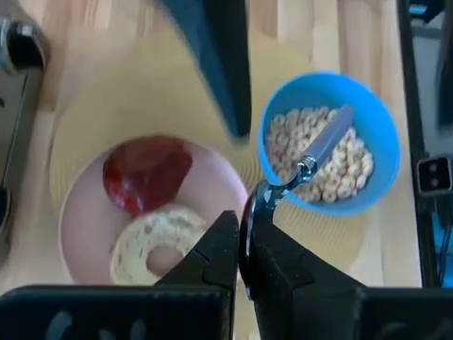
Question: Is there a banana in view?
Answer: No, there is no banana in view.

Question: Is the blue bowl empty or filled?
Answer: Filled with cereal

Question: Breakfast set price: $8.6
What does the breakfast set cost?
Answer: The breakfast set costs $8.6.

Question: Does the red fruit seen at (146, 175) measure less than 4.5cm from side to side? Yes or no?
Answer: No

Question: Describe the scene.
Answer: A wrist or gripper camera looks down at a light wooden table with a round tan placemat. On it are a pink plate holding a red apple-like item and a bagel-like ring, and a blue bowl of small ring-shaped cereal. Dark gripper parts and a shiny metal utensil are in the foreground.

